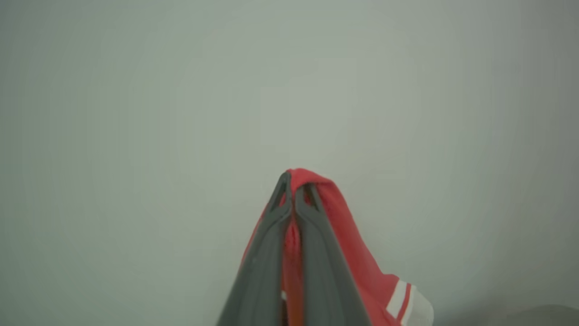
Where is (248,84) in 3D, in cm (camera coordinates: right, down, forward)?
(-6.9, -14.5, 35.6)

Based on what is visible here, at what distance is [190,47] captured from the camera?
0.33 m

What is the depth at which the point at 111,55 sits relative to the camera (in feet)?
1.03

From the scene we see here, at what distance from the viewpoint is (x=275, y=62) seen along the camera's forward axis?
35.6cm

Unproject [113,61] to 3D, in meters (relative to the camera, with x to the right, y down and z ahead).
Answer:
(-0.269, -0.169, 0.317)

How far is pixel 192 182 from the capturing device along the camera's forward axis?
0.38 metres

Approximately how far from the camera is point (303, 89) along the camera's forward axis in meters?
0.38

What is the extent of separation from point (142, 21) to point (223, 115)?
0.18 m

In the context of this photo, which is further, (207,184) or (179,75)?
(207,184)

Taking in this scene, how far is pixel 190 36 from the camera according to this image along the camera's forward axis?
32.6 cm

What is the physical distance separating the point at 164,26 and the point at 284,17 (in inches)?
7.26

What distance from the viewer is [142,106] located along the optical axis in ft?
1.12

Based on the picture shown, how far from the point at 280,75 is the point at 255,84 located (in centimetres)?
4.4

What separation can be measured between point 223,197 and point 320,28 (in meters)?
0.33

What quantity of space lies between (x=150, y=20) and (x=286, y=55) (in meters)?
0.21

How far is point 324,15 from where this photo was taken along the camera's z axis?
1.134 feet

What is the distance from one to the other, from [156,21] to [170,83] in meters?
0.09

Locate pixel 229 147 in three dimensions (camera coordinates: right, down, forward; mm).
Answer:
(-105, -44, 376)

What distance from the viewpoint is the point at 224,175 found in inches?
15.18
